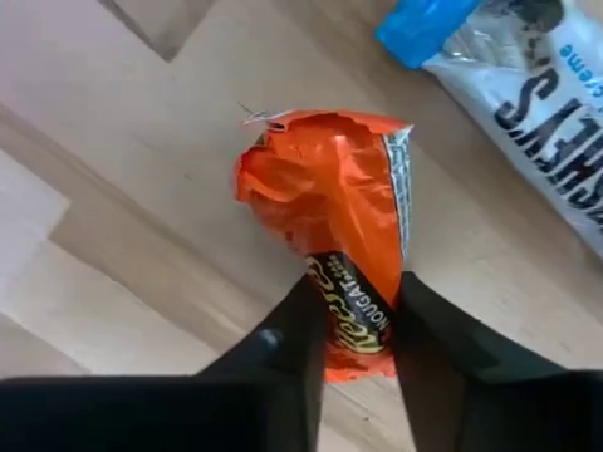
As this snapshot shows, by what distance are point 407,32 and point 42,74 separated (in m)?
0.081

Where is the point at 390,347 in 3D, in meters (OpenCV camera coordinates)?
(0.020, 0.028, 0.093)

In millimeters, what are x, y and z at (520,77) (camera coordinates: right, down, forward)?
(43, -29, 78)

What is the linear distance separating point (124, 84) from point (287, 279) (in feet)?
0.198

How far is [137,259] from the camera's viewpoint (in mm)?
110

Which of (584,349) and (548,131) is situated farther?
(584,349)

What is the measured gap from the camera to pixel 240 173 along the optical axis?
8.0cm

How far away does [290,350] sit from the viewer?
65 millimetres

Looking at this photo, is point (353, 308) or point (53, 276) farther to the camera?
point (53, 276)

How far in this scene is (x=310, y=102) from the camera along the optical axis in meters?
0.092

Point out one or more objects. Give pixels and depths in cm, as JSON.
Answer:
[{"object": "blue-and-white bar", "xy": [567, 101], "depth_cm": 7.8}, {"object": "orange candy bar", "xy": [334, 214], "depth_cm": 7.7}, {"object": "wrapper", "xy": [353, 320], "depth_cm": 8.8}]

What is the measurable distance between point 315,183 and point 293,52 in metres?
0.033

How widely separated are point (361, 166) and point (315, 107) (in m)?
0.024

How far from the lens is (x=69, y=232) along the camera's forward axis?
0.109 m

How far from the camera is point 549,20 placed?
2.93 inches

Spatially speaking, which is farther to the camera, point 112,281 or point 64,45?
point 112,281

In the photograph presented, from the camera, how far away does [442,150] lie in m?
0.093

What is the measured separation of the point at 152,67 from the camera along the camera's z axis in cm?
9.3
